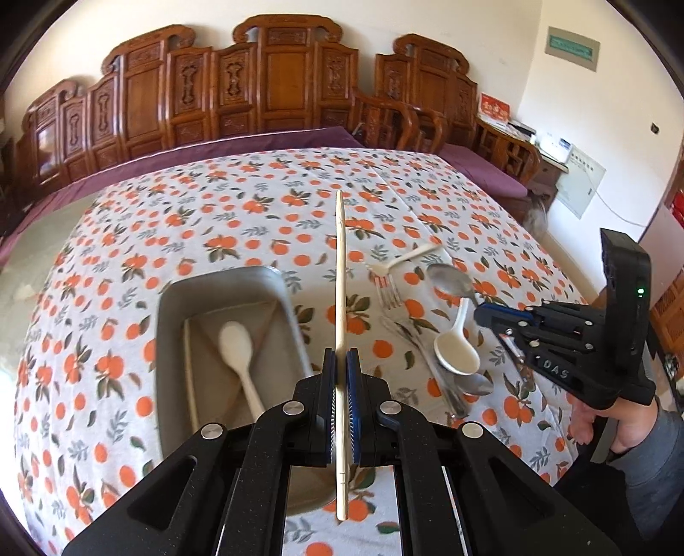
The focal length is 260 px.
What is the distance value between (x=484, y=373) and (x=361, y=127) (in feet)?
3.77

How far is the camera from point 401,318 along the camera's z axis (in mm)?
288

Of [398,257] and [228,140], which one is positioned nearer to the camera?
[398,257]

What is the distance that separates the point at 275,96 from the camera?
0.95m

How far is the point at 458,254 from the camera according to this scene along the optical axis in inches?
15.08

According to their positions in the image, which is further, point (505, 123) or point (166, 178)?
point (505, 123)

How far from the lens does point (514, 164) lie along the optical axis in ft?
3.56

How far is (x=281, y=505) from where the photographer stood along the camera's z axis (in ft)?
0.15

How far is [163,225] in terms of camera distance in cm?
35.1

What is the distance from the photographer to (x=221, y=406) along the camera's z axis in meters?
0.20

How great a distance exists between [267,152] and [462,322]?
1.909 feet

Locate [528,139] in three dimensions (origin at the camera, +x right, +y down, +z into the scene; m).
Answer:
(1.276, -1.038, 1.232)

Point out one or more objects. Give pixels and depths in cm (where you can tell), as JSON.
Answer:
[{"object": "orange-print tablecloth", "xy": [240, 200], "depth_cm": 41.0}, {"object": "white plastic fork", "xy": [402, 258], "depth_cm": 34.7}, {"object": "grey tray", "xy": [179, 308], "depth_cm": 22.7}, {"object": "pale wooden chopstick", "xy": [340, 273]}, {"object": "clear fork", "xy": [387, 291]}, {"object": "white ladle-shaped spoon", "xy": [455, 349], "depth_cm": 25.1}]

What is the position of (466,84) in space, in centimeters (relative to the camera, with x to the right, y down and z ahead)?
(76.1, -126.2, 109.8)

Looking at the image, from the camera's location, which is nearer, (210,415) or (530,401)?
(210,415)

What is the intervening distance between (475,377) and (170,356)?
0.30 meters

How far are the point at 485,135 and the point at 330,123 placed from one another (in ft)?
3.06

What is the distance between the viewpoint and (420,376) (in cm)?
24.3
